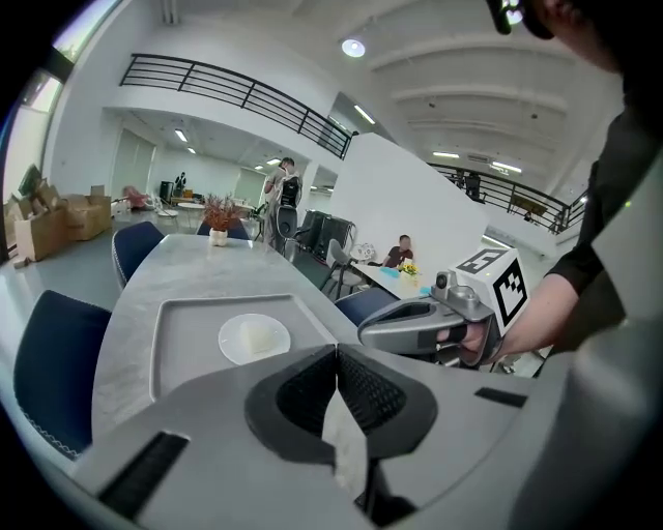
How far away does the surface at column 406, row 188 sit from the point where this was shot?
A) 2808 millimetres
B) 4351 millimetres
A
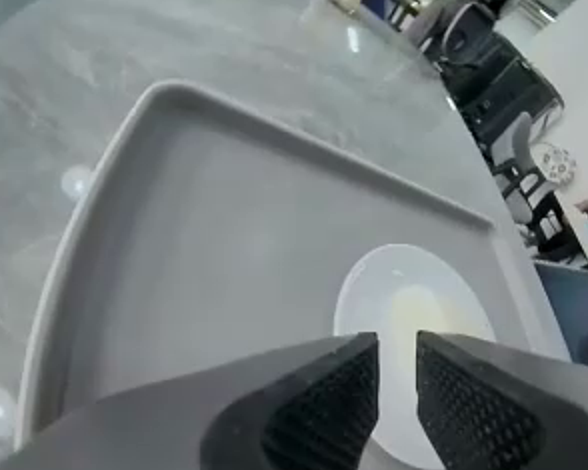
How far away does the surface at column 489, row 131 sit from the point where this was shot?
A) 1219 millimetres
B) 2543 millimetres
B
